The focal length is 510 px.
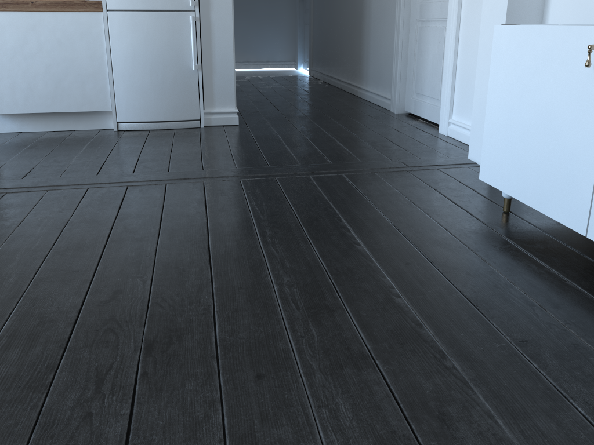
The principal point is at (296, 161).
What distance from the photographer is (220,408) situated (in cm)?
101

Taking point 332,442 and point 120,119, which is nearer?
point 332,442

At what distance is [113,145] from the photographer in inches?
125

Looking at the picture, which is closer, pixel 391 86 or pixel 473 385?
pixel 473 385

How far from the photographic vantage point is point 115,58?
11.4 ft

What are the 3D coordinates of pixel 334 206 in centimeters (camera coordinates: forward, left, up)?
(212, -16, -19)

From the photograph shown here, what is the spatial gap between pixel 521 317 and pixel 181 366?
859mm

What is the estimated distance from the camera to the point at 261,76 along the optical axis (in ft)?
23.9

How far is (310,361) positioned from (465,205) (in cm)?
123

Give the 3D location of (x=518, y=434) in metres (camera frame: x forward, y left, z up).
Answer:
(0.95, -0.41, -0.51)

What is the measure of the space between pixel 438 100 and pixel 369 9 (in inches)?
62.3

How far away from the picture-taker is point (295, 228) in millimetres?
1899

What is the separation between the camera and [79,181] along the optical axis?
2.44m

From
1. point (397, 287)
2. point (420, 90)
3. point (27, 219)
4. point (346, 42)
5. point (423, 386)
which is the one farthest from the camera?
point (346, 42)

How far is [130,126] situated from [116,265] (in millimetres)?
2169

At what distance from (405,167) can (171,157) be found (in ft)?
4.24

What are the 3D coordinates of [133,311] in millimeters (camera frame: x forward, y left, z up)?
(1346, 430, -395)

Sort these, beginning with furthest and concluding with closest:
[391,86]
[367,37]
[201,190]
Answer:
[367,37]
[391,86]
[201,190]

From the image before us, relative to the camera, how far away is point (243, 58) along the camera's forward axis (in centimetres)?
844

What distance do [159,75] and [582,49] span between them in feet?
8.94

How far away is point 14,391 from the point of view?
1.05 metres

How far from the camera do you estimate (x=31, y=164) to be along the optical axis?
2.73 m

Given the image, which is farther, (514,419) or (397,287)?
(397,287)
